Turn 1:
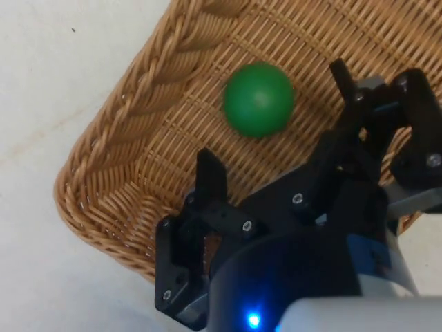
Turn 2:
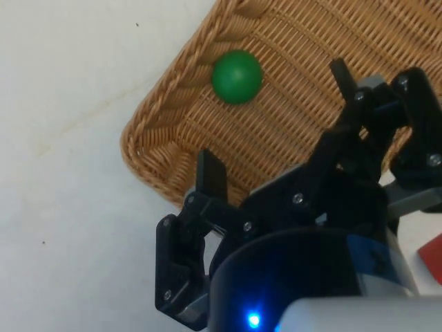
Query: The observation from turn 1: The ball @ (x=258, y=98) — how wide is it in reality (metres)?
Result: 0.045m
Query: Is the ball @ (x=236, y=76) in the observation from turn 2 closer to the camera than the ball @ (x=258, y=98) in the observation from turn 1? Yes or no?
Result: No
